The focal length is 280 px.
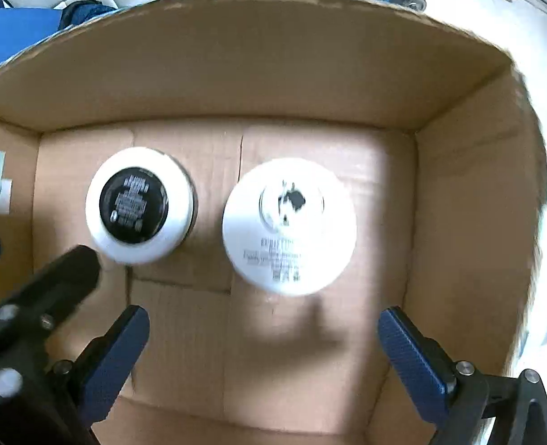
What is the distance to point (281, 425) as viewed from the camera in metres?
0.171

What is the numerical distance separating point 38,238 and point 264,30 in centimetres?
23.8

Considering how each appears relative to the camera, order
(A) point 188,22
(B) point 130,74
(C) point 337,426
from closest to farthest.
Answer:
(A) point 188,22
(B) point 130,74
(C) point 337,426

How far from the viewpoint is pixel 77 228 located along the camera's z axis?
175mm

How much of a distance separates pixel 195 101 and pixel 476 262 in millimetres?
167

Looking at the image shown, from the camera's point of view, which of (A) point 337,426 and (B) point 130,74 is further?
(A) point 337,426

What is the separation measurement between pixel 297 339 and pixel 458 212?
4.86 inches

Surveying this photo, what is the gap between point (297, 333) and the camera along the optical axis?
16.9cm

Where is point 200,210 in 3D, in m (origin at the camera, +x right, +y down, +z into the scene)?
(-0.045, -0.007, 0.170)

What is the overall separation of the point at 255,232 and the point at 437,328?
0.363 feet

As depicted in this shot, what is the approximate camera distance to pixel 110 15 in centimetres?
6.5

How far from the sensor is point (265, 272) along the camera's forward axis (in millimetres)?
130

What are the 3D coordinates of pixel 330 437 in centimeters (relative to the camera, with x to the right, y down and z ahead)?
(4.7, 16.7, 16.6)

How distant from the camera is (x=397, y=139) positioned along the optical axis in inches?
6.25

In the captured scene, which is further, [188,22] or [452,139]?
[452,139]

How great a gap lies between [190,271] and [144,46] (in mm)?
134

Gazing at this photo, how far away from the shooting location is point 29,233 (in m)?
0.174

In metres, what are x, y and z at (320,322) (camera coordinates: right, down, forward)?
(0.030, 0.063, 0.168)

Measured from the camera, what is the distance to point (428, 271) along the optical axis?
0.144 metres

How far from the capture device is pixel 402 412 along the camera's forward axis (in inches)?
5.26

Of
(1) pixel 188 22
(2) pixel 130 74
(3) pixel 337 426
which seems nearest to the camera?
(1) pixel 188 22

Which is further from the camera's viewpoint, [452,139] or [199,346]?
[199,346]

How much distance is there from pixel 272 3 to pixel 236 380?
0.689ft
